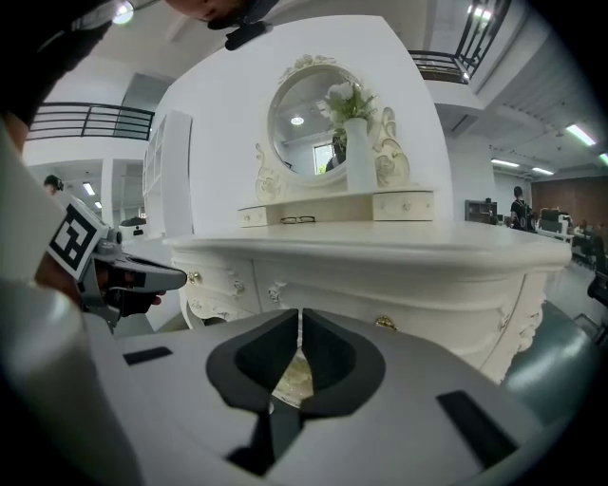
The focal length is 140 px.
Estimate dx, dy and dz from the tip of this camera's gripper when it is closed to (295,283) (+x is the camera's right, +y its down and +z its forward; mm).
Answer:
(-1, 6, 88)

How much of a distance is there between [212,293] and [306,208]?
39.5cm

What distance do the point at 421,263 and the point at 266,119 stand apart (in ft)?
2.580

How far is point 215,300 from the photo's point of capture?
12.36 inches

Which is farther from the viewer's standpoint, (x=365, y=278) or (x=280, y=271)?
(x=280, y=271)

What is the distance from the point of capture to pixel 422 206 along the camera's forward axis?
0.293 meters

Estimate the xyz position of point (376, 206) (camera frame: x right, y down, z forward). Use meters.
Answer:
(0.202, -0.093, 0.352)

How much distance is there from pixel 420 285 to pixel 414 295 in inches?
0.49

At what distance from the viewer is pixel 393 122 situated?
35.4 centimetres

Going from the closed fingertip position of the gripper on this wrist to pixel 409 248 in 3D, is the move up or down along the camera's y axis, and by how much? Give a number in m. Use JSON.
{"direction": "up", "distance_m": 0.046}

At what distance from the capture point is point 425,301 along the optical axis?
10.8 cm

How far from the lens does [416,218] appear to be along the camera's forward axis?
304 mm

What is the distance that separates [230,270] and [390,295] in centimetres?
26.8

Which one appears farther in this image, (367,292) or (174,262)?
(174,262)

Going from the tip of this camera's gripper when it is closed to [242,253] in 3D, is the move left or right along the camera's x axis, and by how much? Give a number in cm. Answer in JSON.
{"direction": "left", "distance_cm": 9.2}

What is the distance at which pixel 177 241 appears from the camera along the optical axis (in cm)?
32.6

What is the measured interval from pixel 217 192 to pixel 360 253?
937 millimetres

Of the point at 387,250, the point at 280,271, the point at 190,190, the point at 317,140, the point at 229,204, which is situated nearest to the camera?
the point at 387,250

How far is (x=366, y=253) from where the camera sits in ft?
0.426

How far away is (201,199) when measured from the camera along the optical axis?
89.0 centimetres

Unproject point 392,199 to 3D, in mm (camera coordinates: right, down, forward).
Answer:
(237, -107, 326)

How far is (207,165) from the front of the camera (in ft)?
2.647

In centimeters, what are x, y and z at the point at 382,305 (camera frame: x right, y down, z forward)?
(8.7, 6.9, 13.4)

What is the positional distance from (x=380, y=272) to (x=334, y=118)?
0.476 metres

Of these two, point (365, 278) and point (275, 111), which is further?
point (275, 111)

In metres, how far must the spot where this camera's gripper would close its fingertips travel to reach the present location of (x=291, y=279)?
0.091

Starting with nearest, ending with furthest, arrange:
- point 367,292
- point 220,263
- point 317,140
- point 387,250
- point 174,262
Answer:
point 387,250 < point 367,292 < point 220,263 < point 174,262 < point 317,140
